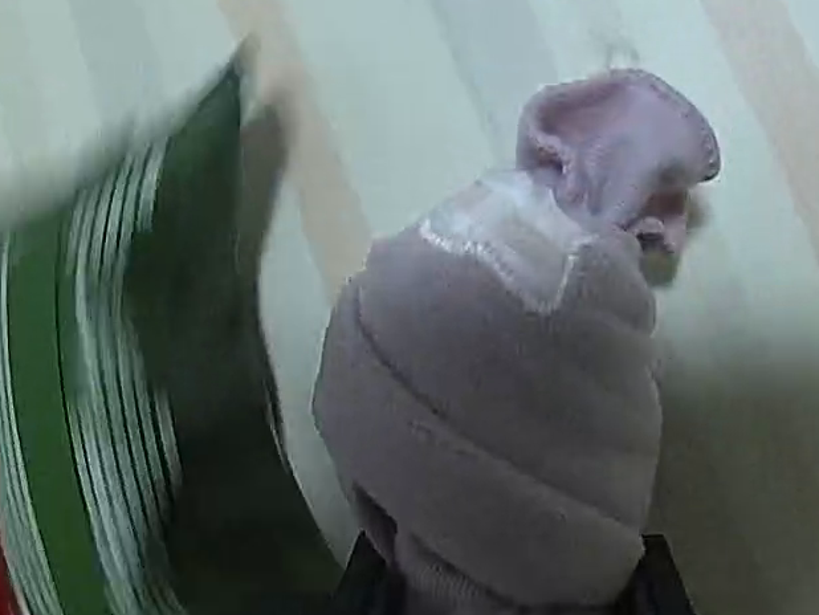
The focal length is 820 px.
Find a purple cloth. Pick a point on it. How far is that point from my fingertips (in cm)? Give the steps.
Where the fingertips would meet: at (517, 568), depth ≈ 12.9 cm
Purple cloth: at (489, 412), depth ≈ 9.5 cm
Ahead = object depth - fingertip depth = 9.5 - 12.9 = -3.4 cm
Right of the fingertips ≈ -0.4 cm
Down from the fingertips ≈ -2.8 cm
Straight-line distance = √(ahead² + right² + down²) = √((-3.4)² + (-0.4)² + (-2.8)²) = 4.4 cm
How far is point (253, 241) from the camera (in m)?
0.139
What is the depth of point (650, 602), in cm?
9.7
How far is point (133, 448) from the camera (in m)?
0.112
